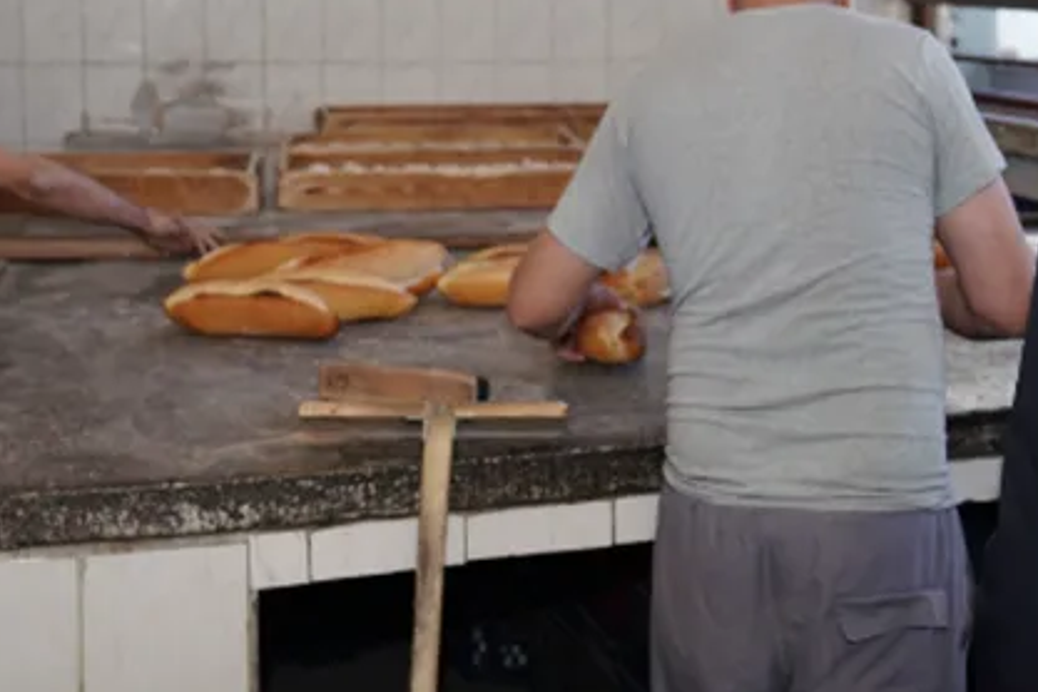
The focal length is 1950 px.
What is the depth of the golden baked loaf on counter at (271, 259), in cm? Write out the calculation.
Endpoints: (185, 268), (384, 241)
Actual size ≈ 33.4 cm
Size in pixels = sqrt((384 - 185)^2 + (268 - 241)^2) = 201 px
Depth = focal length * actual size / size in pixels = 1950 * 33.4 / 201 = 324.0 cm
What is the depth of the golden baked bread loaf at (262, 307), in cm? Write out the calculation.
Endpoints: (164, 308), (336, 313)
Actual size ≈ 26.0 cm
Size in pixels = sqrt((336 - 164)^2 + (313 - 308)^2) = 172 px
Depth = focal length * actual size / size in pixels = 1950 * 26.0 / 172 = 294.8 cm
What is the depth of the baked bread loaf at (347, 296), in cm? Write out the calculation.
Endpoints: (277, 279), (418, 297)
Actual size ≈ 22.6 cm
Size in pixels = sqrt((418 - 277)^2 + (297 - 279)^2) = 142 px
Depth = focal length * actual size / size in pixels = 1950 * 22.6 / 142 = 310.4 cm
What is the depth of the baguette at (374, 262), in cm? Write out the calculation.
Endpoints: (303, 264), (434, 285)
Actual size ≈ 22.6 cm
Size in pixels = sqrt((434 - 303)^2 + (285 - 264)^2) = 133 px
Depth = focal length * actual size / size in pixels = 1950 * 22.6 / 133 = 331.4 cm
